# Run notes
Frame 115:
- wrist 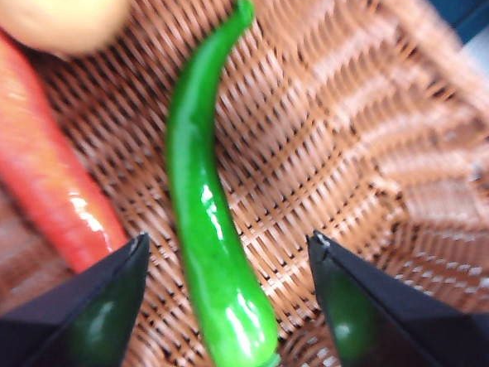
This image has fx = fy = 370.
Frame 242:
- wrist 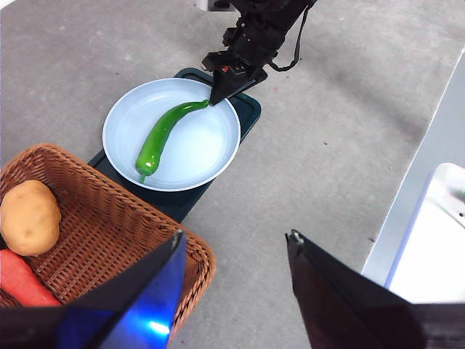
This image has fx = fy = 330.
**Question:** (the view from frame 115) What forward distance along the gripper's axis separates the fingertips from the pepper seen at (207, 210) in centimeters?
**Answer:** 2.1 cm

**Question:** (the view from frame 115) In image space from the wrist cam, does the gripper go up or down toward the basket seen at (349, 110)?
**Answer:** up

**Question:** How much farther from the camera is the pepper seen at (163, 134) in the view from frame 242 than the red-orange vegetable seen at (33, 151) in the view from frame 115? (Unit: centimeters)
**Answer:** 34.4 cm

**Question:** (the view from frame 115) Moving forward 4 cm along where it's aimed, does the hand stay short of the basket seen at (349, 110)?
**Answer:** yes

